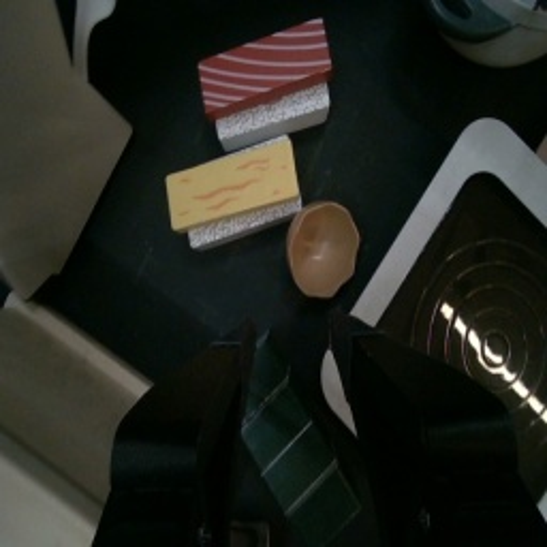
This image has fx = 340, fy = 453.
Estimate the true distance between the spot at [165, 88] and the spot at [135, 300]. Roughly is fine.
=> about 10 cm
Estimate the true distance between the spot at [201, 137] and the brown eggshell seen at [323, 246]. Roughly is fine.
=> about 9 cm
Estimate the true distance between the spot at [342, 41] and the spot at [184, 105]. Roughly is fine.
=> about 10 cm
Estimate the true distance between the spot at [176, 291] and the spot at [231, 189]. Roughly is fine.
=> about 6 cm
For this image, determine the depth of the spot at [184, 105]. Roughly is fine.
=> about 21 cm
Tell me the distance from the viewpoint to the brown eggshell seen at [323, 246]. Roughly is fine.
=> about 18 cm
